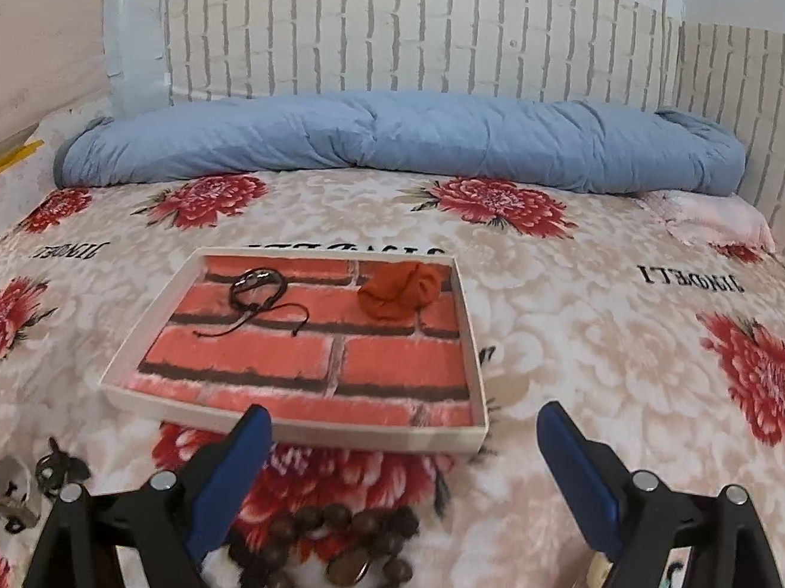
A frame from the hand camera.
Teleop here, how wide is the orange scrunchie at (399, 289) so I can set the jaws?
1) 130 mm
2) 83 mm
2
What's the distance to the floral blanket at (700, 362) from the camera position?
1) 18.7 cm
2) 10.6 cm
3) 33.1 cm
3
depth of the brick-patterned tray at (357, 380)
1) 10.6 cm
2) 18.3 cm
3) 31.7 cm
3
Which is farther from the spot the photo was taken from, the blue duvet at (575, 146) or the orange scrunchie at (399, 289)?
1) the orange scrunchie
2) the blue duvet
2
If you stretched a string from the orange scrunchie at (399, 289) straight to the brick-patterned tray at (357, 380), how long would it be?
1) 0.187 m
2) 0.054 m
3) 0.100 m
3
